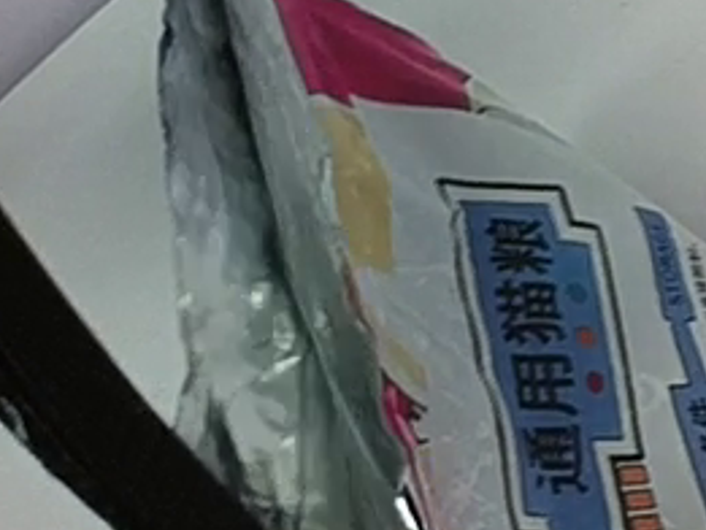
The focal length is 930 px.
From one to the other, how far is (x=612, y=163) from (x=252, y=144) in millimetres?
297

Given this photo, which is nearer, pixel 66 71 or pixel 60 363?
pixel 60 363

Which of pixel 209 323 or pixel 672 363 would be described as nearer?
pixel 209 323

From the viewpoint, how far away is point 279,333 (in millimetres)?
126

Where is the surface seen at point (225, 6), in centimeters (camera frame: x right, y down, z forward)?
(-2.1, -4.1, 14.3)

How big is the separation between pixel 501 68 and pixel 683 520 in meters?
0.32

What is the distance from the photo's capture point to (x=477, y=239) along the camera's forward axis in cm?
15.5

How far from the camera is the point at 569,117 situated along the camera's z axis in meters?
0.42

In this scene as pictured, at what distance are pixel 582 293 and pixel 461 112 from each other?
0.04 meters

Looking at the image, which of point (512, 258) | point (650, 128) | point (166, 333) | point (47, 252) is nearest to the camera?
point (512, 258)

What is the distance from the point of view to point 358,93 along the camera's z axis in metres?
0.16

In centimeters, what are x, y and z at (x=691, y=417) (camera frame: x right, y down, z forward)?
(6.1, 2.8, 16.0)

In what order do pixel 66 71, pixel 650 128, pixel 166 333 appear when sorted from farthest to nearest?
pixel 66 71, pixel 166 333, pixel 650 128

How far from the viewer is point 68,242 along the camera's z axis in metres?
0.50

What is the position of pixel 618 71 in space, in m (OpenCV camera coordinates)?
(0.123, -0.090, 0.415)

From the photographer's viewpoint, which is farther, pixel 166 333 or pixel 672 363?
pixel 166 333

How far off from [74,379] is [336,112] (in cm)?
7.5

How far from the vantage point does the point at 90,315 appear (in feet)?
1.55

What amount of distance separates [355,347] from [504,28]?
36.0 centimetres

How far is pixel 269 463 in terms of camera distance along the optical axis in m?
0.12

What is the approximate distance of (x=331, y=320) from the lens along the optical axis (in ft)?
0.40

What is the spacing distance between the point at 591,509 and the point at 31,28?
0.52m

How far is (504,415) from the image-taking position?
5.45 inches
